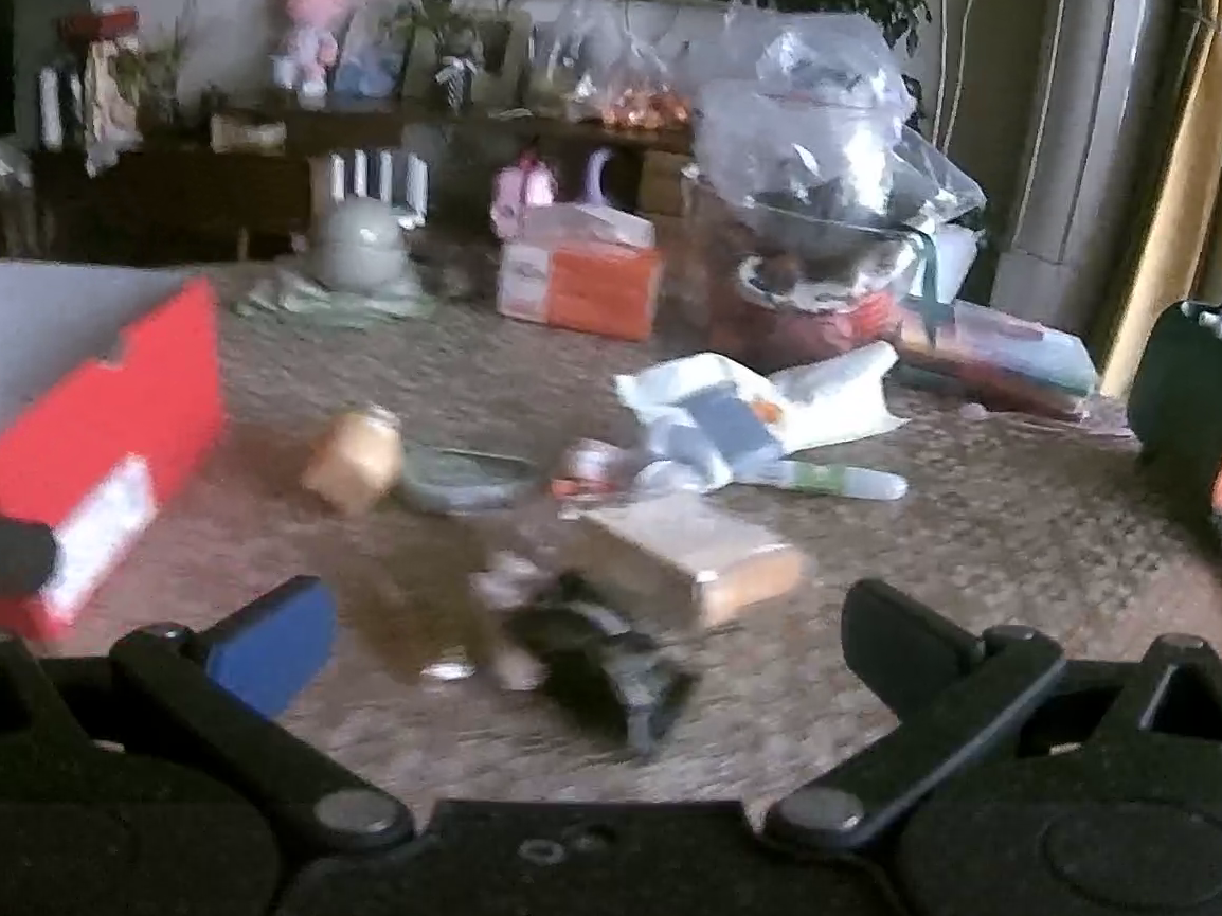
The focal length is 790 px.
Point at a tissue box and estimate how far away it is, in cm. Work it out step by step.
Pixel: (582, 266)
Endpoints: (502, 254), (660, 280)
Span in the image = sqrt((660 - 502)^2 + (280 - 254)^2) = 160 px
Physical span: about 13.6 cm
Depth = focal length * physical span / span in the image = 790 * 13.6 / 160 = 67.2 cm
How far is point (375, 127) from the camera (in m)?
1.955
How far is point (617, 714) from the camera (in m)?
0.306
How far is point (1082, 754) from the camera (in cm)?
5.8
